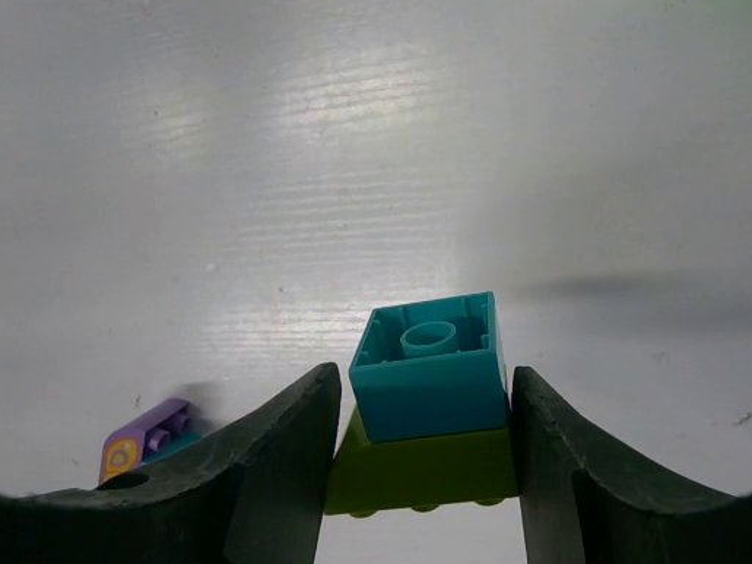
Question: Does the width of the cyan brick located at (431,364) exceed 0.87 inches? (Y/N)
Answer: Y

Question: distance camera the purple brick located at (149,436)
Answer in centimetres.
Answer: 24.9 centimetres

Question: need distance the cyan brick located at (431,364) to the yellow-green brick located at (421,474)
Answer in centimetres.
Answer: 2.7 centimetres

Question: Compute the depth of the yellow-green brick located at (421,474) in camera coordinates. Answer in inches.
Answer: 5.3 inches

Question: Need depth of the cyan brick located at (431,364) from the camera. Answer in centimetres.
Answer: 12.7 centimetres

